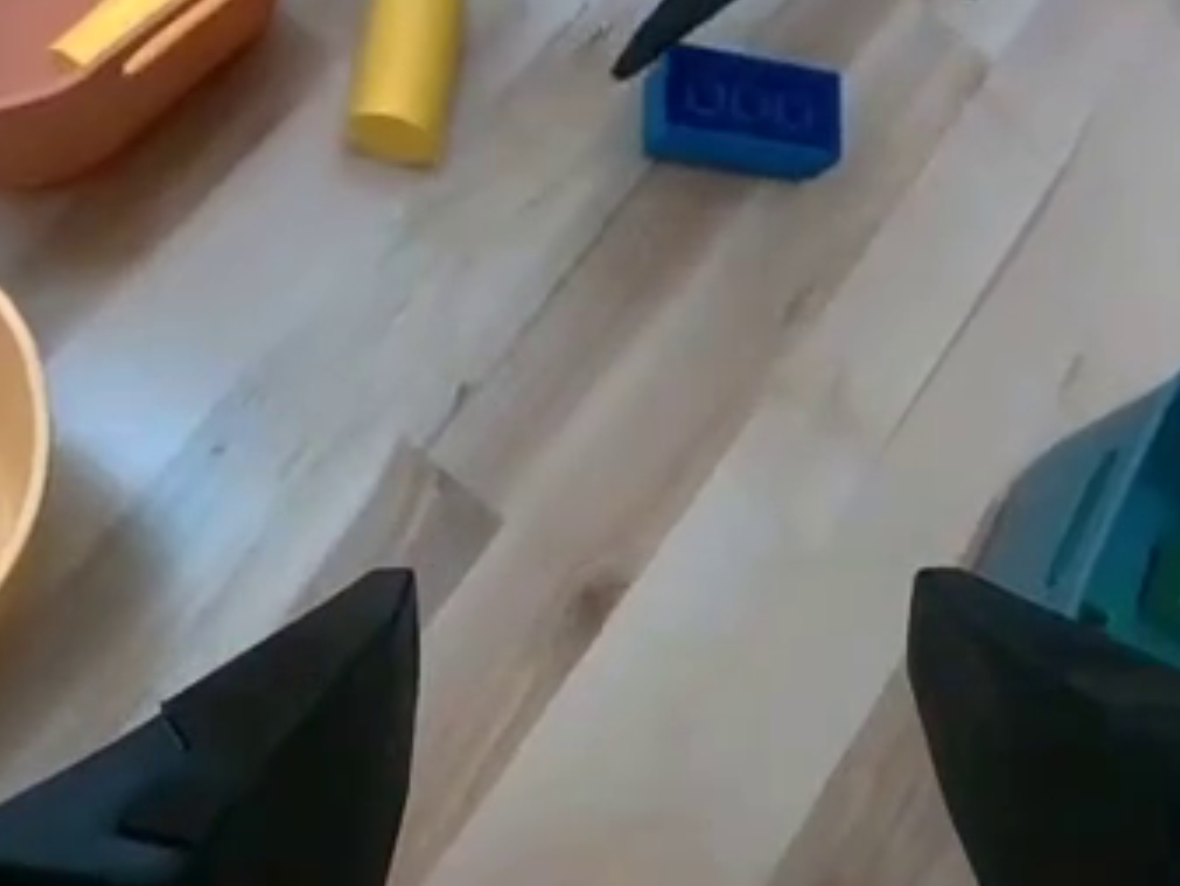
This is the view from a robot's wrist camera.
### Camera distance of the blue block at <670, 106> (centimetres)?
37.0

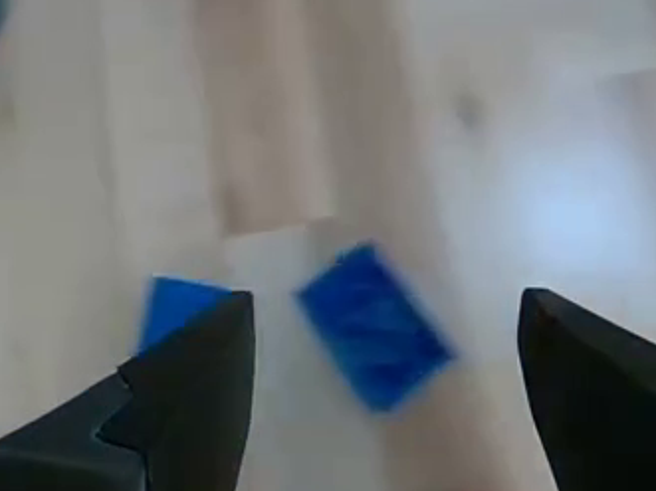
### Camera distance of the blue block at <371, 323> (centimetres)?
21.0

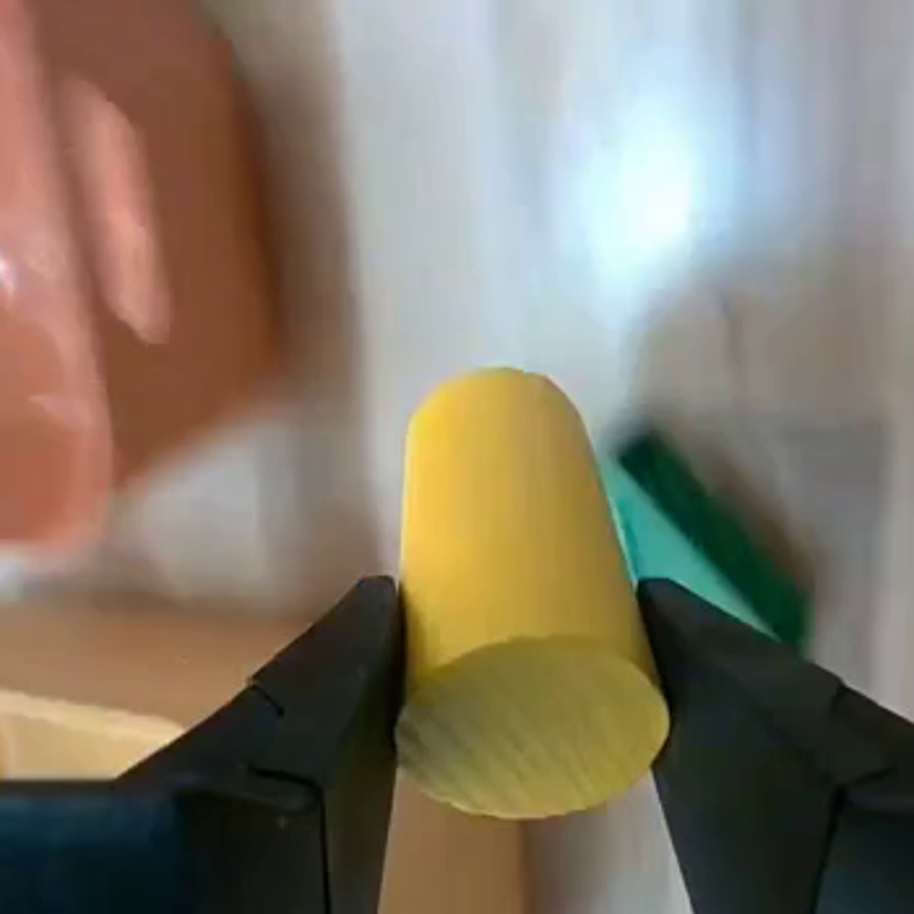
### Camera distance of the yellow cylinder block at <501, 529> (centimetres)?
9.5

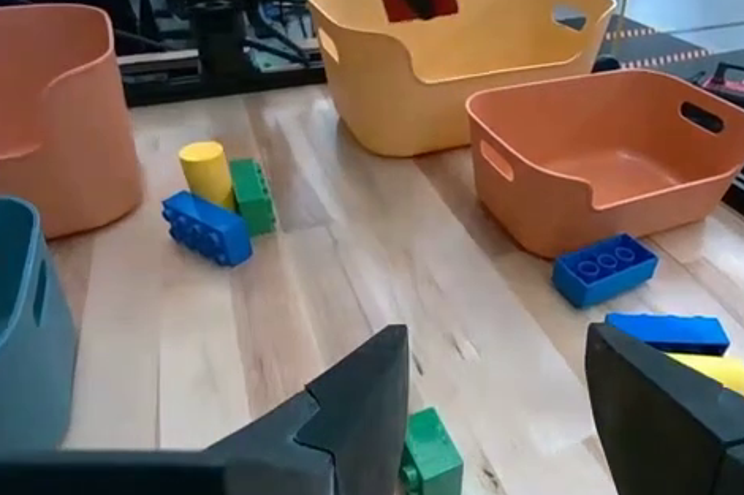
### Camera distance of the yellow bin at <455, 52> (centimetres)?
60.6

